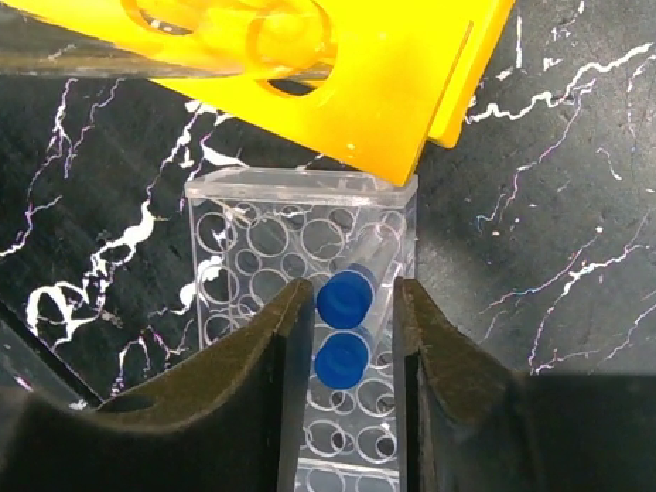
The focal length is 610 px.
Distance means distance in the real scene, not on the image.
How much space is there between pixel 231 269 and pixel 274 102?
128mm

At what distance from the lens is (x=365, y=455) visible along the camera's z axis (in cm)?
25.3

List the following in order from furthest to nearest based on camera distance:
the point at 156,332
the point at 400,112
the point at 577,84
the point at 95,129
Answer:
the point at 156,332 > the point at 95,129 > the point at 577,84 > the point at 400,112

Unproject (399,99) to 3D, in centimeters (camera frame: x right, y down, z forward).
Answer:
(1.5, -3.1, 12.9)

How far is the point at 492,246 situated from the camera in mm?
223

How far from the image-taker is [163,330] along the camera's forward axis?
274 millimetres

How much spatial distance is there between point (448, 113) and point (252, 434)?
0.146 metres

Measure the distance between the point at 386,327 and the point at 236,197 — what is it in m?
0.075

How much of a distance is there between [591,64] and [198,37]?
13.3 centimetres

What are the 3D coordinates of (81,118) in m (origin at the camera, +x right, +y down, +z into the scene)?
(-0.100, -0.052, 0.256)

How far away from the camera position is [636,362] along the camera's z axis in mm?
221

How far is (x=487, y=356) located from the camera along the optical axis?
0.303ft

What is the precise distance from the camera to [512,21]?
20.0 cm

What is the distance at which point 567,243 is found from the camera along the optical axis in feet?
0.707

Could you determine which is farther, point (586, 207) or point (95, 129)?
point (95, 129)

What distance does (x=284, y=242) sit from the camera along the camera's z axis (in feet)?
0.785

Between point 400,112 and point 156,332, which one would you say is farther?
point 156,332
